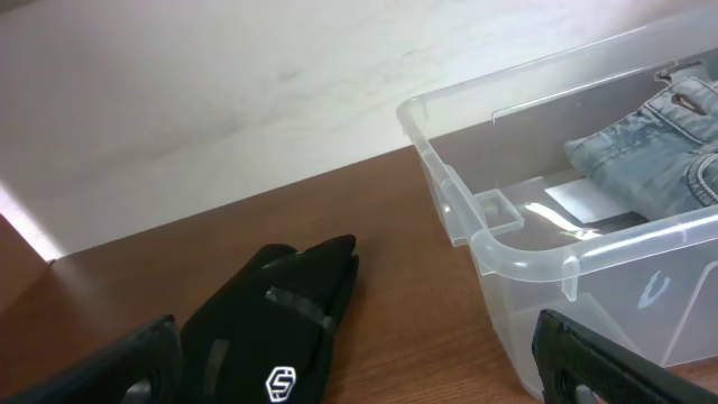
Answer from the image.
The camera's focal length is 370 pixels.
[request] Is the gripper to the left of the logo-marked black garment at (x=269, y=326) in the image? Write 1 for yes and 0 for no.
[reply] 0
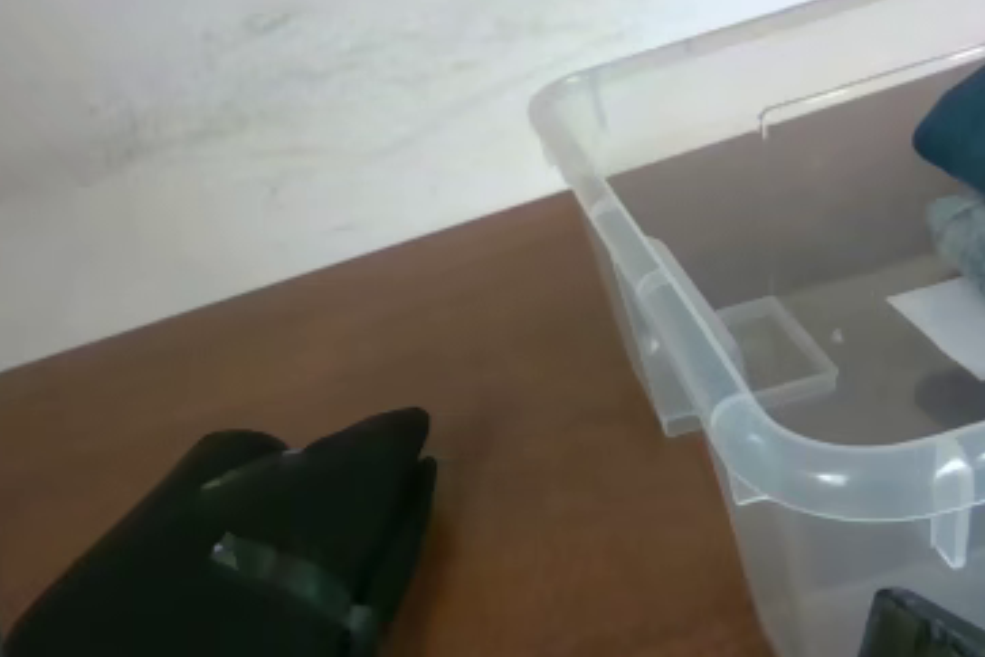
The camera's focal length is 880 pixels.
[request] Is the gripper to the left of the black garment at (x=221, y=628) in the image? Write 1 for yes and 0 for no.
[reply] 0
